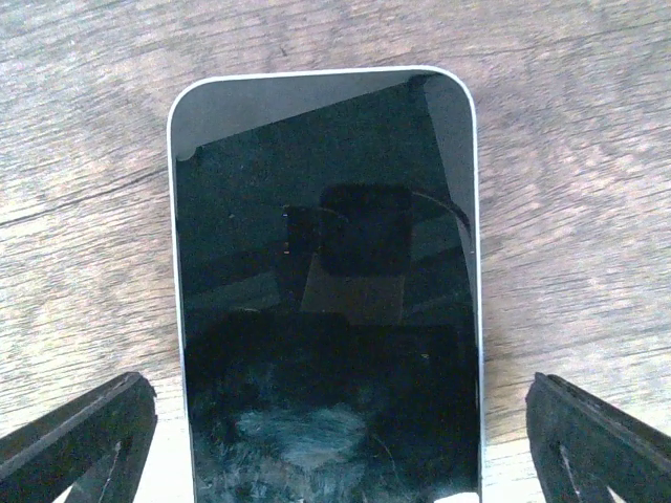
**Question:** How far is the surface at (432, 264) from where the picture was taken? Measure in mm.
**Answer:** 96 millimetres.

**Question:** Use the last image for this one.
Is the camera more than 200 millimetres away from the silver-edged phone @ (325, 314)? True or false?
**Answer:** False.

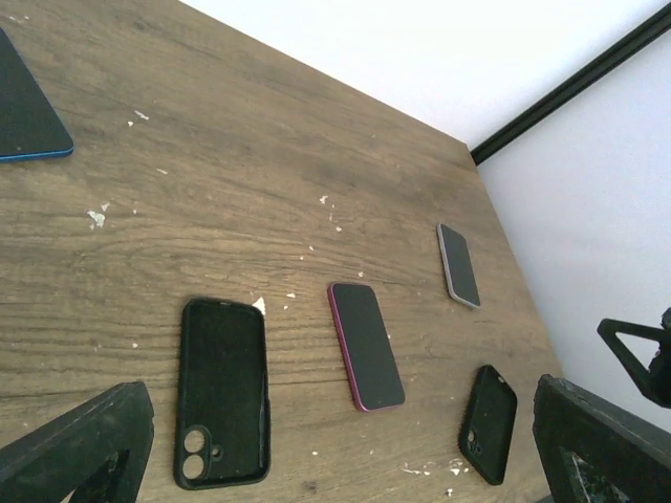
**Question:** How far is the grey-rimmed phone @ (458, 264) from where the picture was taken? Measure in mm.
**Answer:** 676 millimetres.

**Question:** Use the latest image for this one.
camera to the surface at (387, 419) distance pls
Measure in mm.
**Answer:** 444 millimetres.

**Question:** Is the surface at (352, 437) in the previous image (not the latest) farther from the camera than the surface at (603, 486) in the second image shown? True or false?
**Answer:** True.

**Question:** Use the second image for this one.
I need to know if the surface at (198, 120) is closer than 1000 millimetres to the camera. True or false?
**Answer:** True.

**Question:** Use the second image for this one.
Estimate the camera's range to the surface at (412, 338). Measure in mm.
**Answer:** 532 millimetres.

